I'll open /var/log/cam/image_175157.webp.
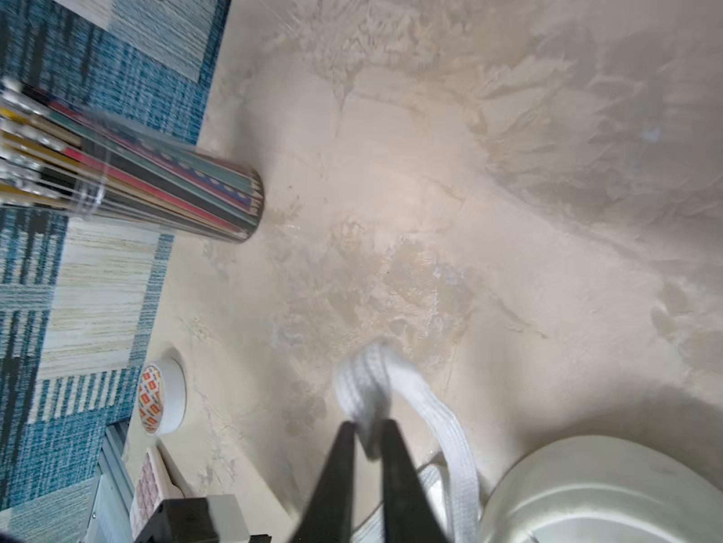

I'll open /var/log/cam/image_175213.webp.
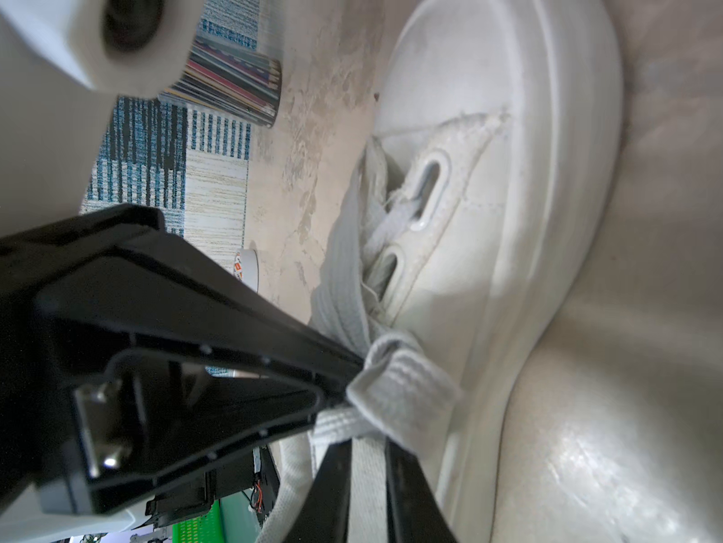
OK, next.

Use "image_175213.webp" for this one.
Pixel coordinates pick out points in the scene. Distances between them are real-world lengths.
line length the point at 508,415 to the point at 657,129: 4 inches
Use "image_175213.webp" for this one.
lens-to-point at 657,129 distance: 3 inches
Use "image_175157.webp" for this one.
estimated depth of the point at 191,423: 16 inches
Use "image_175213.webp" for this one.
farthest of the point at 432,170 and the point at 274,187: The point at 274,187
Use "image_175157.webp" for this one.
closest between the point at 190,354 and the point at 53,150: The point at 53,150
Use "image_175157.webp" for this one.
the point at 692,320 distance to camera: 6 inches
